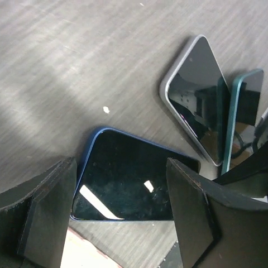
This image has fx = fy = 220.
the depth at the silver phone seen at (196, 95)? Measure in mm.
210 millimetres
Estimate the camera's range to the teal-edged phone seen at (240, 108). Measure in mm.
255 millimetres
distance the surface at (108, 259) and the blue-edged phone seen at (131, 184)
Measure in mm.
74 millimetres
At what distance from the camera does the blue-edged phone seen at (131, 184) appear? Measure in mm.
183 millimetres
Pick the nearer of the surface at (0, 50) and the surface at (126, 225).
The surface at (0, 50)
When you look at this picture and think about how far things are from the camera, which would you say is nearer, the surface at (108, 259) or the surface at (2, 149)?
The surface at (2, 149)
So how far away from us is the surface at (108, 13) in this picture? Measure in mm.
146 millimetres
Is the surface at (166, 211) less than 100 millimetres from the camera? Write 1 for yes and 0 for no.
0
